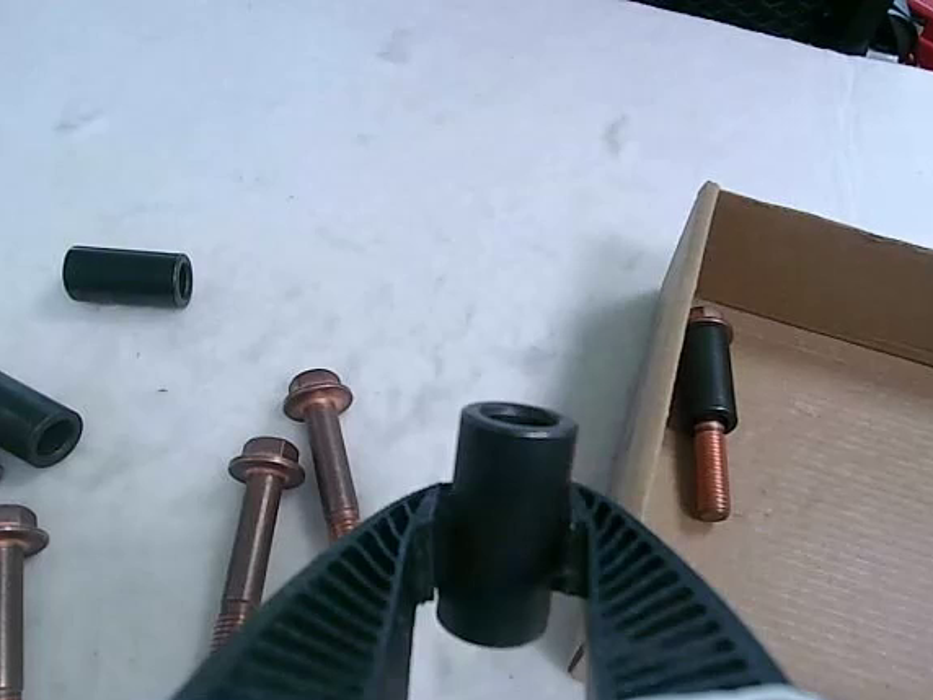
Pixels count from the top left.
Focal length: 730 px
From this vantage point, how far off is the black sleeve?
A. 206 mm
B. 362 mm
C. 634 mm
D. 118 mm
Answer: D
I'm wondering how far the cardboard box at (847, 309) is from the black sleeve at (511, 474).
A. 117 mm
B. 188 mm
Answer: B
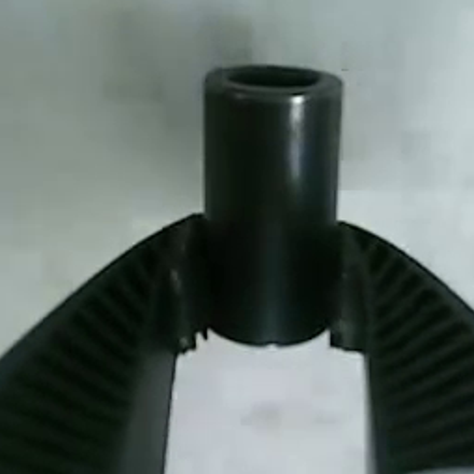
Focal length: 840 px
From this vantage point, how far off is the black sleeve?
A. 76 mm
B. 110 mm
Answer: B
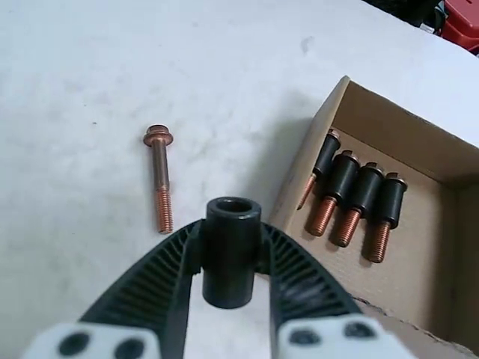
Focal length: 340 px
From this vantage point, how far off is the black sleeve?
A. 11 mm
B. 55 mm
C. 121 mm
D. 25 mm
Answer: C
